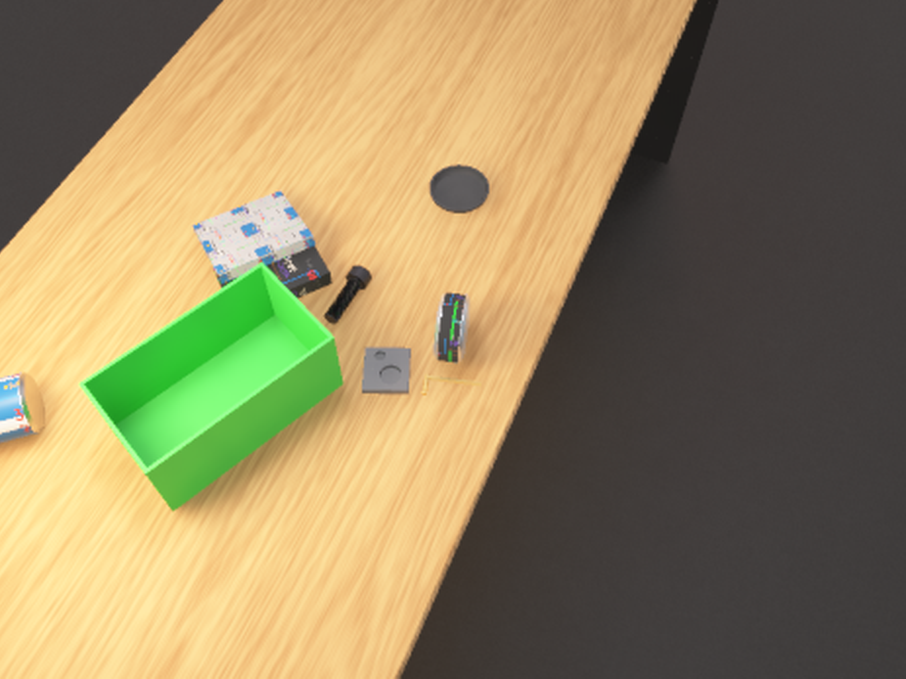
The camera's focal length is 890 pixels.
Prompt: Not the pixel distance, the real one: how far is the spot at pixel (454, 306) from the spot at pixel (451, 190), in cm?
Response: 26 cm.

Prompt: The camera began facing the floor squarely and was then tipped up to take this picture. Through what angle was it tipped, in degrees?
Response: 31 degrees.

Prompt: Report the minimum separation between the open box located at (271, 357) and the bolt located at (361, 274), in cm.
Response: 4 cm.

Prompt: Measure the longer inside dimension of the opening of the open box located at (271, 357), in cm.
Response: 24 cm.

